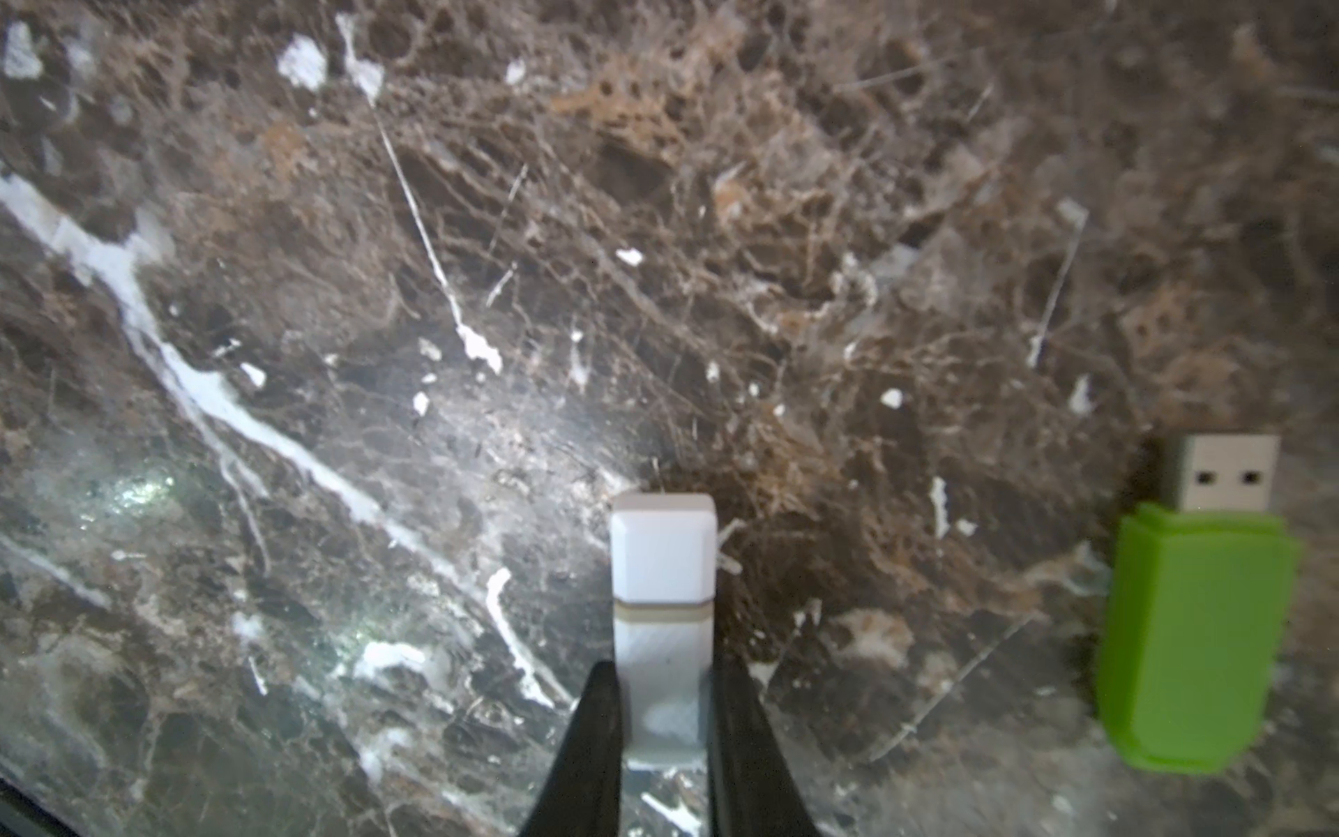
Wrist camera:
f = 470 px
- What would the white usb drive measure tip to tip in inches? No need to be exact.
- 2 in
- Give the depth of the white usb drive relative to the camera. (in inches) No need to be exact.
- 3 in
